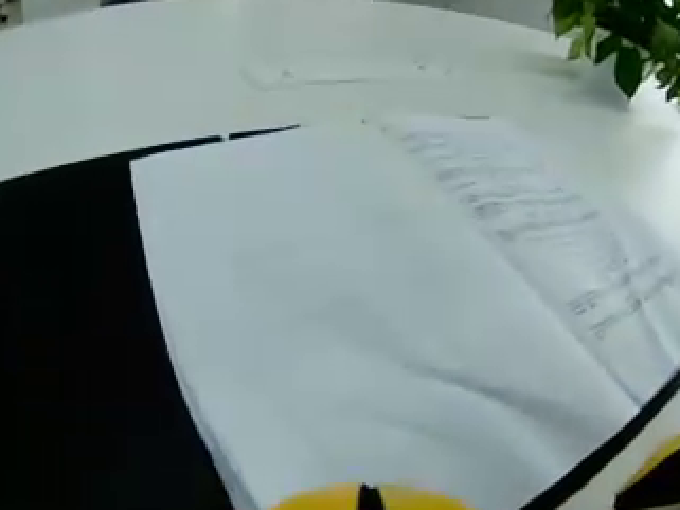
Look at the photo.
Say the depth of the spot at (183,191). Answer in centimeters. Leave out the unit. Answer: 27.0
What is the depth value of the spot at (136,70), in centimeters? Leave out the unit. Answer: 43.8
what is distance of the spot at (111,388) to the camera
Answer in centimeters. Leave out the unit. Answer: 16.4
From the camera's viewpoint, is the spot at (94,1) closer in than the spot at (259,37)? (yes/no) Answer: no
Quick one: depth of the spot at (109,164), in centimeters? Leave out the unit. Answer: 28.9
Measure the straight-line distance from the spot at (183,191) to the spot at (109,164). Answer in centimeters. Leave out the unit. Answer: 7.5
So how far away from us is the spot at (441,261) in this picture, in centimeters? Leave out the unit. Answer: 24.4
